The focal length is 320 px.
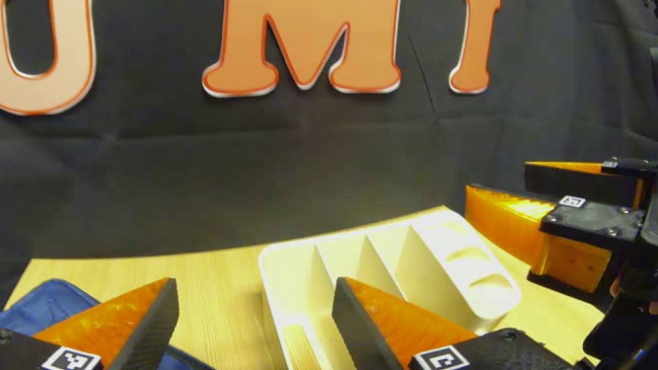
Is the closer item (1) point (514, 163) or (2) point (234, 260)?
(2) point (234, 260)

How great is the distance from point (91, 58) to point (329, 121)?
16.78 inches

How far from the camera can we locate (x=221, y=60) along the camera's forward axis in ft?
1.359

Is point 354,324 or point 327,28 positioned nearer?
point 354,324

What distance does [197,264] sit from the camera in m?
0.604

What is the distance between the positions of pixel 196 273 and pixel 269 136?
34.8cm

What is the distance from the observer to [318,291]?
1.548 ft

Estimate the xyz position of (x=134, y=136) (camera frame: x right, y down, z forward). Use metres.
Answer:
(-0.314, -0.087, 0.437)

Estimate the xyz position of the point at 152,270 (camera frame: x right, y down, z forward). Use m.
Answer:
(-0.355, 0.216, 0.564)

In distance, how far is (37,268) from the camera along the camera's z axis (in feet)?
1.520

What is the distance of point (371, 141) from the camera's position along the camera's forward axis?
24.51 inches

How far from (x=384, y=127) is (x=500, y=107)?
1.368ft

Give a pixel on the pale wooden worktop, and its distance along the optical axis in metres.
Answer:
(249, 286), 0.573 metres

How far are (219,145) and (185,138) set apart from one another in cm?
6.0

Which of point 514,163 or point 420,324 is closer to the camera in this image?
point 420,324

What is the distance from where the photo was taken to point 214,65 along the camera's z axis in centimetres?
41.6

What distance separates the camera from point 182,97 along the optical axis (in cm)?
42.9

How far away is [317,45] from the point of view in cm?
45.9
